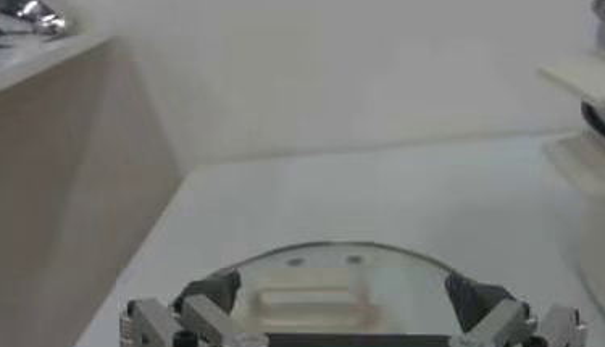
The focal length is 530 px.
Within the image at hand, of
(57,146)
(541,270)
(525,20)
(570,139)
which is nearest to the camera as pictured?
(570,139)

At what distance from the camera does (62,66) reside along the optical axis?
2.379ft

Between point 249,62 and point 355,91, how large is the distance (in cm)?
14.5

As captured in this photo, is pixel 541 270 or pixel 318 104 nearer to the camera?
pixel 541 270

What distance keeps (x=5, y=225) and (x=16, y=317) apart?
18.4 cm

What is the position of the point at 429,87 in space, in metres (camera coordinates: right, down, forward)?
(0.166, -0.111, 0.681)

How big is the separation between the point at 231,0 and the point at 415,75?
0.252 metres

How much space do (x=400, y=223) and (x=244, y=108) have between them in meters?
0.291

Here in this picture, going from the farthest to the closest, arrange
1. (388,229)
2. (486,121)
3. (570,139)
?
(486,121), (388,229), (570,139)

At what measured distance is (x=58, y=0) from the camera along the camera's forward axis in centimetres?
66.3

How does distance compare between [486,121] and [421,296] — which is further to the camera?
[486,121]

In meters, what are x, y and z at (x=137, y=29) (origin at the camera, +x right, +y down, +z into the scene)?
(-0.214, -0.187, 0.693)

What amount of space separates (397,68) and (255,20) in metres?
0.191

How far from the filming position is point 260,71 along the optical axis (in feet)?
2.291

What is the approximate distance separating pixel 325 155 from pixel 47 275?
1.671 ft

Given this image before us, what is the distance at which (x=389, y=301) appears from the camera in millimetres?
432

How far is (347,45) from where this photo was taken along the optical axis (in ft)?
2.199

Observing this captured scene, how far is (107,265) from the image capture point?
859 millimetres

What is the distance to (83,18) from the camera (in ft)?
2.247

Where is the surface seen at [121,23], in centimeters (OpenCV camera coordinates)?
(-23.4, -19.5, 69.2)

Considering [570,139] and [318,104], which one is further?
[318,104]

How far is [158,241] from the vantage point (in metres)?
0.574

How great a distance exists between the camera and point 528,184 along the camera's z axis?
57.2 centimetres
